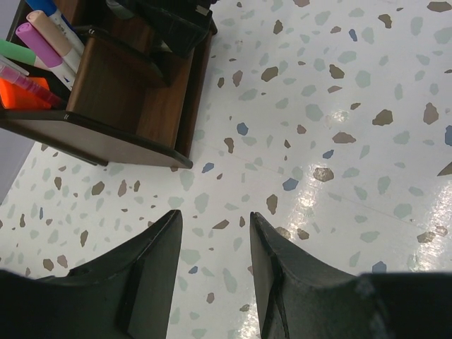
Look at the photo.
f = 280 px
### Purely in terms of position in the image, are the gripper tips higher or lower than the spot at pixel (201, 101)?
lower

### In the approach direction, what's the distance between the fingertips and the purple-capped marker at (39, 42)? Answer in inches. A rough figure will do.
5 in

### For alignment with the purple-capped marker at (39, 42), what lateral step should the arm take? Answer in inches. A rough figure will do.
5 in to the left

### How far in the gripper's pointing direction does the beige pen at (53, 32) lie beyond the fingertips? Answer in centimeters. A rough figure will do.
13 cm

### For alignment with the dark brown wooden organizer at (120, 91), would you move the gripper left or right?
left

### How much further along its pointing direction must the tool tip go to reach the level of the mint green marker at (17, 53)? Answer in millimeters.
143 mm

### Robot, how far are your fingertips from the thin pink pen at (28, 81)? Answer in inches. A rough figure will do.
8 in

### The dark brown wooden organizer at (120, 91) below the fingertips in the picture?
no

